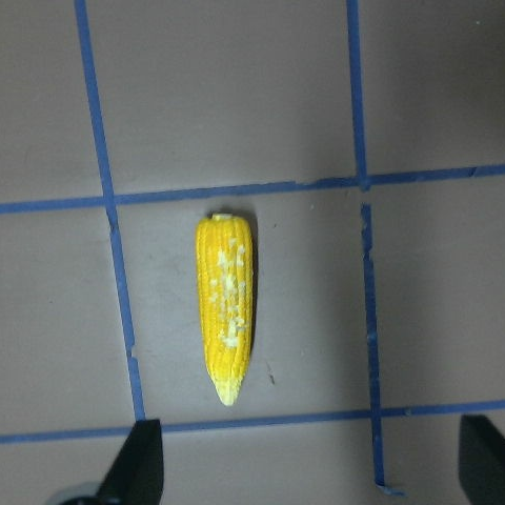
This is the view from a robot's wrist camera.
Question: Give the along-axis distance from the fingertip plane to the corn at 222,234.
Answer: 27.3 cm

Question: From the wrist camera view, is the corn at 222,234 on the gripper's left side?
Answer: yep

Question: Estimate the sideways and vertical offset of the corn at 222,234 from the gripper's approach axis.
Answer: 5.3 cm left, 4.7 cm up

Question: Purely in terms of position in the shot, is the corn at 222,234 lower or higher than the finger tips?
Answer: higher

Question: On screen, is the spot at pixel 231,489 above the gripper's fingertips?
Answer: nope

